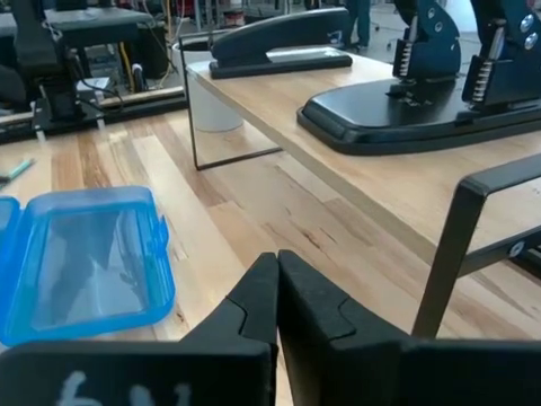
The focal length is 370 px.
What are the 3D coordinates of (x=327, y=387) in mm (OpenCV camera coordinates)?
(9, 31, 62)

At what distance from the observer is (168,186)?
494mm

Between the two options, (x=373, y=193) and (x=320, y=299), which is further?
(x=373, y=193)

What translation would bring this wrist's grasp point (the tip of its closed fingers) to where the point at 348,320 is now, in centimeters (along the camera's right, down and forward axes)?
(1.3, 0.1, -4.3)

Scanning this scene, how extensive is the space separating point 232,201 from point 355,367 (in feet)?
1.367

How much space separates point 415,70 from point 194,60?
281 millimetres

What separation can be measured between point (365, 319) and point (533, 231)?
0.134 m

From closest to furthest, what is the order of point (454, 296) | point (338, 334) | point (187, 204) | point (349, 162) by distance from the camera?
point (338, 334) < point (349, 162) < point (454, 296) < point (187, 204)

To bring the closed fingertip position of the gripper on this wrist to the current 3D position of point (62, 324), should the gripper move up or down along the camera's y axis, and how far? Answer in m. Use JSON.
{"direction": "down", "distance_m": 0.083}

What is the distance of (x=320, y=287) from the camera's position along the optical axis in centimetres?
8.1

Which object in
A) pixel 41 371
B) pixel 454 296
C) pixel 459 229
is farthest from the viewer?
pixel 454 296

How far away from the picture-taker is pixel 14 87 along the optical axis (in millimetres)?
308

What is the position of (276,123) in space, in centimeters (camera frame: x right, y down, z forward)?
(0.4, -5.9, 27.6)

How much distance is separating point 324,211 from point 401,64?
192 millimetres

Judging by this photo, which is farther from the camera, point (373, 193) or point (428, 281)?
point (373, 193)

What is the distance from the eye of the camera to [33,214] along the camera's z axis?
399 mm

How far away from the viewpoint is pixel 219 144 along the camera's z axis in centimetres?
60.9

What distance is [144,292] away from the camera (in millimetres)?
327

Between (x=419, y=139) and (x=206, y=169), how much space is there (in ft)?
1.176

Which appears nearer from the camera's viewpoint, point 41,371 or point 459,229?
point 41,371

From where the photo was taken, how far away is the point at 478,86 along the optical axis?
238mm

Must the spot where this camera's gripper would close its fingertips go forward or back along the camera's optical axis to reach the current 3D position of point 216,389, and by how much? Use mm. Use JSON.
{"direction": "back", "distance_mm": 73}

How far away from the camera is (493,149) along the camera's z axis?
0.764 feet

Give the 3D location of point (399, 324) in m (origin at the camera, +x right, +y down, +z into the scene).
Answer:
(0.103, 0.098, 0.304)

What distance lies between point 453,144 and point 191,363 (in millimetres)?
237

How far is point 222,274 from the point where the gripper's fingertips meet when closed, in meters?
0.250

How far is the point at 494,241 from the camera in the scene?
15.7 centimetres
